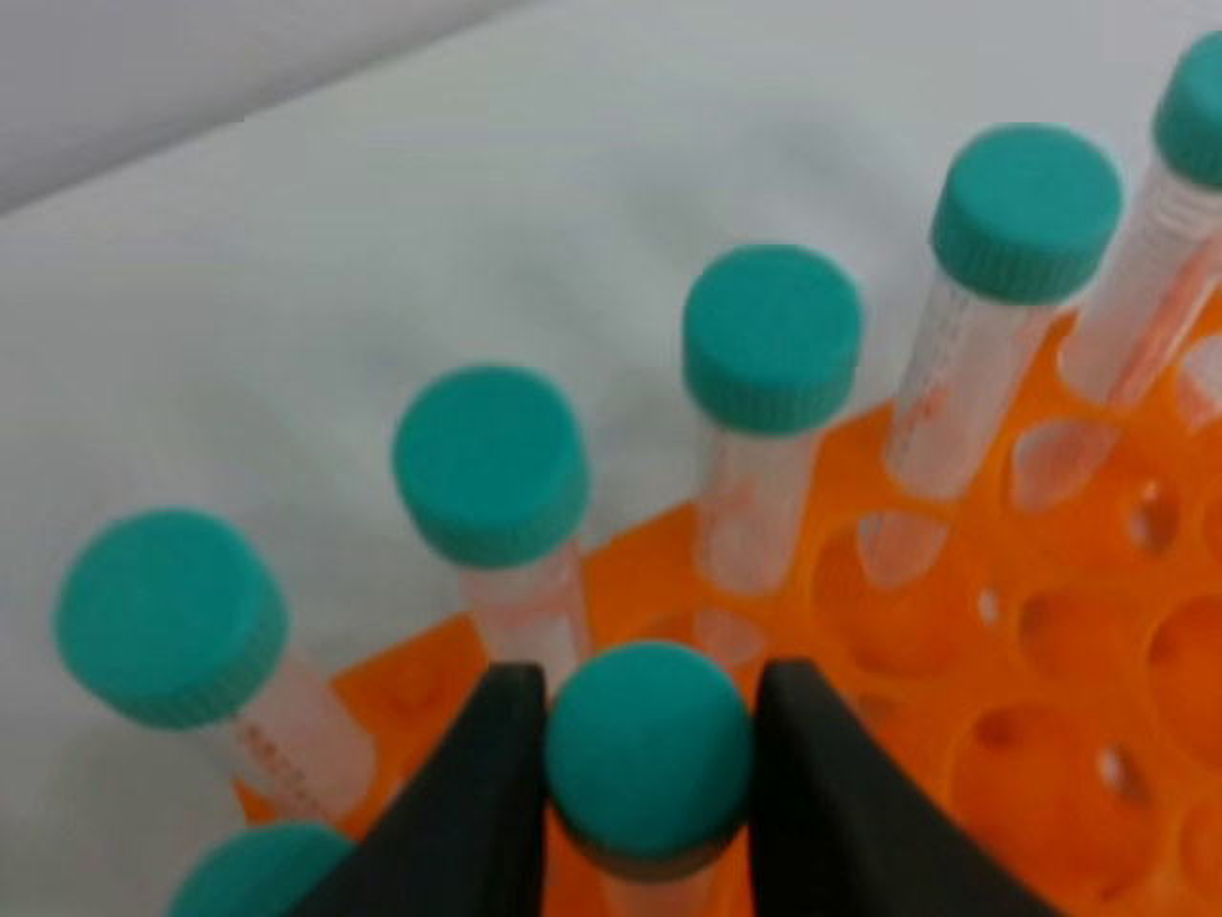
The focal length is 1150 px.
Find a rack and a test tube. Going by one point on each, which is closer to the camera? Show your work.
Rack: pixel (1068, 726), depth ≈ 17.9 cm
Test tube: pixel (652, 746), depth ≈ 10.8 cm
Depths: 10.8 < 17.9
Closer: test tube
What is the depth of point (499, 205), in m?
0.294
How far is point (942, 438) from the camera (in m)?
0.175
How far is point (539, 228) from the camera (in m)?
0.291
